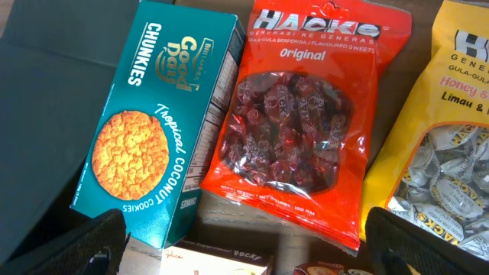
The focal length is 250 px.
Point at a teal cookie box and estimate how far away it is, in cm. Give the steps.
Location: (160, 121)
Opposite edges: (106, 102), (216, 138)
Size in pixels = √((216 − 106)² + (138 − 102)²) = 116 px
True size ≈ 8.4 cm
Distance = focal length × true size / size in pixels = 250 × 8.4 / 116 = 18.1 cm
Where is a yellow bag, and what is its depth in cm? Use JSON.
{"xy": [442, 153], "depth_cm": 13.7}
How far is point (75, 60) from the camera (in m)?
0.247
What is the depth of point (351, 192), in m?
0.145
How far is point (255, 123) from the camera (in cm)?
16.6
